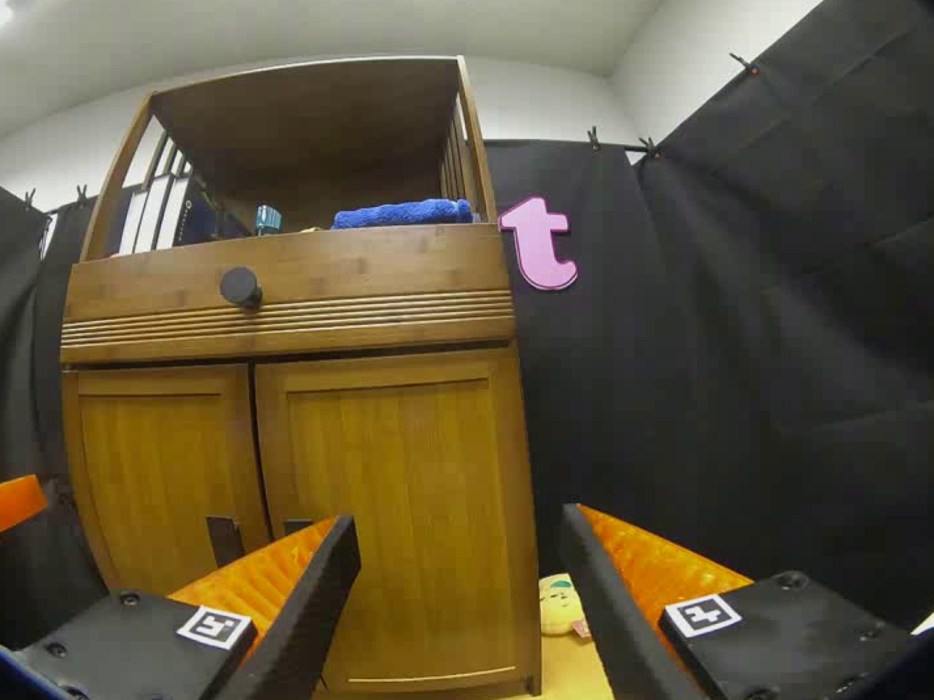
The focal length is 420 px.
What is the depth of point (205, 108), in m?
0.571
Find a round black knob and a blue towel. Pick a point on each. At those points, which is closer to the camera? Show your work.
Round black knob: pixel (239, 285), depth ≈ 35.9 cm
Blue towel: pixel (436, 210), depth ≈ 46.7 cm
Comparison: 35.9 < 46.7
Closer: round black knob
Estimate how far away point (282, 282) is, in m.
0.401
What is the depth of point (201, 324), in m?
0.378
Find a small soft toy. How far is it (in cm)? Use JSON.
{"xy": [558, 599], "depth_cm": 62.1}
